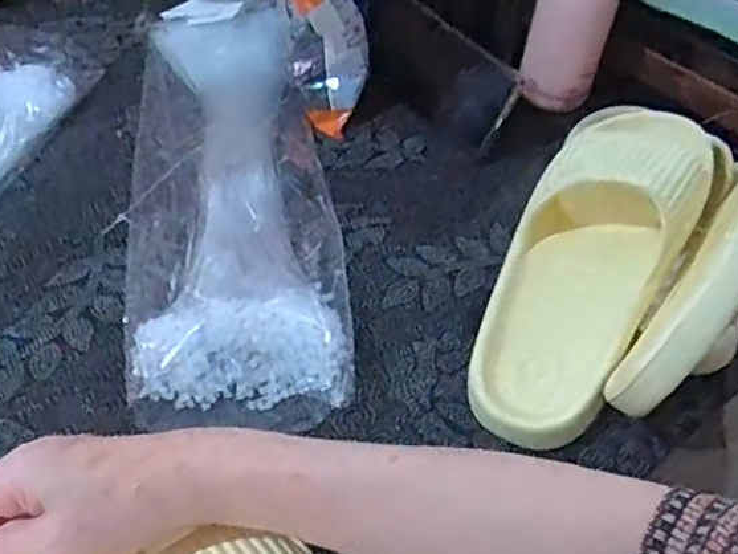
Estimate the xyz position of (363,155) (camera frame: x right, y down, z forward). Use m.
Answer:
(-0.004, -0.100, 0.654)

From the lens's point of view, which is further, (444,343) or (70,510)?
(444,343)

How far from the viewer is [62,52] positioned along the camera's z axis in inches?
27.96

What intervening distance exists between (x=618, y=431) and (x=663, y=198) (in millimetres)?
139

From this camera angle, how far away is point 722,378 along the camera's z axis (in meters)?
0.491

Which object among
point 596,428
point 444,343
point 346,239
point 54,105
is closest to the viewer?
point 596,428

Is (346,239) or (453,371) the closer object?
(453,371)

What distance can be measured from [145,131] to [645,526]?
0.501 meters

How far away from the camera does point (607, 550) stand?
0.311m

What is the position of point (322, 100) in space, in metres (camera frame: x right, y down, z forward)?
(-0.038, -0.147, 0.660)

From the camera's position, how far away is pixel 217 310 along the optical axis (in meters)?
0.483

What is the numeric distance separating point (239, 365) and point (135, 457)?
0.134m

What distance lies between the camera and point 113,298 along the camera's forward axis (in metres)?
0.528

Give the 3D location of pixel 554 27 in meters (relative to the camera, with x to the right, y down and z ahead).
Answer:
(0.153, -0.206, 0.646)

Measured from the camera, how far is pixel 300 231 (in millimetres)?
571

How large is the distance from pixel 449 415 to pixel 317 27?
320 mm

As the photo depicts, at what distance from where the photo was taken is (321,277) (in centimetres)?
53.1

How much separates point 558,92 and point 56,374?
1.488 feet

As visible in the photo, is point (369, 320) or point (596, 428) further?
point (369, 320)

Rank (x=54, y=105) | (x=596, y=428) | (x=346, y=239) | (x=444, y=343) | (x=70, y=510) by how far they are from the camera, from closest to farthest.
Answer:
(x=70, y=510) < (x=596, y=428) < (x=444, y=343) < (x=346, y=239) < (x=54, y=105)

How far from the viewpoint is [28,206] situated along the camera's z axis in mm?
592

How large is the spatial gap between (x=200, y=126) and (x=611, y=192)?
1.104 ft

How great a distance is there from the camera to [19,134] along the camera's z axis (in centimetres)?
62.7
